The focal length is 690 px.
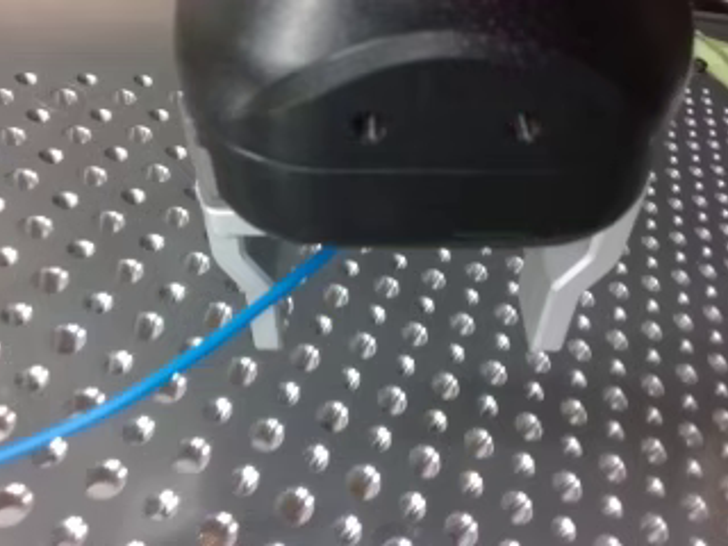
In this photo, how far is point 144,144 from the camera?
0.777 feet

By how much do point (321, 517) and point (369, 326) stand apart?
66mm

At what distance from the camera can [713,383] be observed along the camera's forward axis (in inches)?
10.07

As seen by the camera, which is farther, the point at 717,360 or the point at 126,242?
the point at 717,360

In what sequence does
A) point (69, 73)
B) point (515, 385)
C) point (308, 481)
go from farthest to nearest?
point (69, 73)
point (515, 385)
point (308, 481)

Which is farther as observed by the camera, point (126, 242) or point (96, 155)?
point (96, 155)

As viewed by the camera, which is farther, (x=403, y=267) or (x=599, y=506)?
(x=403, y=267)

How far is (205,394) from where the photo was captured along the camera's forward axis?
0.180m

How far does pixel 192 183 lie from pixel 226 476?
106mm

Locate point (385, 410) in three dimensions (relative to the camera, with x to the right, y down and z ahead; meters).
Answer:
(0.006, 0.039, 0.197)

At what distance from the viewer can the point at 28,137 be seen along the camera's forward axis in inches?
8.68

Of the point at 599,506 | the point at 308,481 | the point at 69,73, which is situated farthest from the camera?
the point at 69,73

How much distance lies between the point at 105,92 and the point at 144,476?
0.148 metres

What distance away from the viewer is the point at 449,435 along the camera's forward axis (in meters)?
0.199

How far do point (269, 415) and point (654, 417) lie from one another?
13.3 cm

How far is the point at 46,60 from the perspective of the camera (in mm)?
249

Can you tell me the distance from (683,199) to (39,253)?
29.1 cm

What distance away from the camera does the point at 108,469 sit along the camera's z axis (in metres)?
0.158

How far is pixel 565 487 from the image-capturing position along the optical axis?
0.200 metres

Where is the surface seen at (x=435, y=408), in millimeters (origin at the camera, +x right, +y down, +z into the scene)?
(21, 40, 203)

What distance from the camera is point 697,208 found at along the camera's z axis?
0.342 meters

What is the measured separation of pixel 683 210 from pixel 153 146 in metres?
0.247

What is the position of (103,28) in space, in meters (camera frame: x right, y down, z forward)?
(-0.102, -0.095, 0.273)
